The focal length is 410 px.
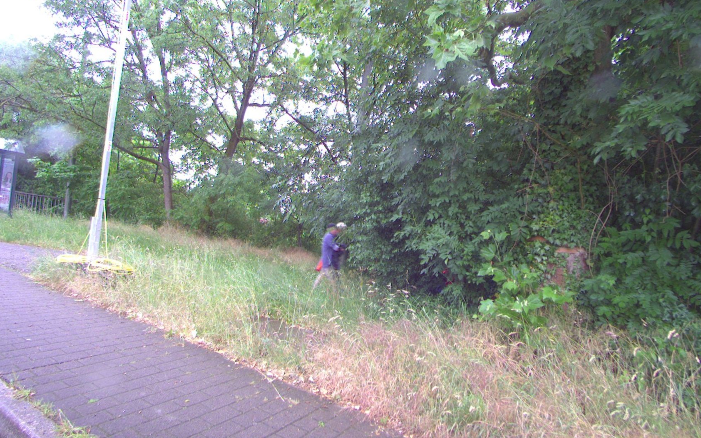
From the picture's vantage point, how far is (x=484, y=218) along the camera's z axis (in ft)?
13.7

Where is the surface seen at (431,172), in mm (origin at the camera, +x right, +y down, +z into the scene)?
(901, -488, 4533)

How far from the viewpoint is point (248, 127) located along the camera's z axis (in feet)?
57.0

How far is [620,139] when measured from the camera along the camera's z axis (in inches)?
120

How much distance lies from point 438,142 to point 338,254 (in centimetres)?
548

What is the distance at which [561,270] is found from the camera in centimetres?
405

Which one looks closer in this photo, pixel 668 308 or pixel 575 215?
pixel 668 308

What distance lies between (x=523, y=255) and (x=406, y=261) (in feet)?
6.14

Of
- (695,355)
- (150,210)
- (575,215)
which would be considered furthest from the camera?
(150,210)

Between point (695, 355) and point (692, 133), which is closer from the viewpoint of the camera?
point (692, 133)

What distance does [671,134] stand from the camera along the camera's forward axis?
9.62 ft

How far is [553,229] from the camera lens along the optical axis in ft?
13.4

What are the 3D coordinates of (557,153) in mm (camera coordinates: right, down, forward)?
(2108, -642, 4161)

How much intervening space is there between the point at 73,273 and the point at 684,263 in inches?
284

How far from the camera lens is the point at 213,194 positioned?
1399cm

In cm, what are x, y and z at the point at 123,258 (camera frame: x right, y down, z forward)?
(-332, 56, 609)

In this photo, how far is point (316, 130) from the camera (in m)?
5.12

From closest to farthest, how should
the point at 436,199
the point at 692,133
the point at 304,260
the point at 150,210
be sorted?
the point at 692,133 → the point at 436,199 → the point at 304,260 → the point at 150,210

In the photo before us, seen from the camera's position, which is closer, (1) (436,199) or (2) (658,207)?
(2) (658,207)

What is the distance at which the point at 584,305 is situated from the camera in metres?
3.95

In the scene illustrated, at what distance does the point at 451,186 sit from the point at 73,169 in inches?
714

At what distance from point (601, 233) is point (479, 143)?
5.02 ft

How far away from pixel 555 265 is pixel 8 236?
1249 centimetres
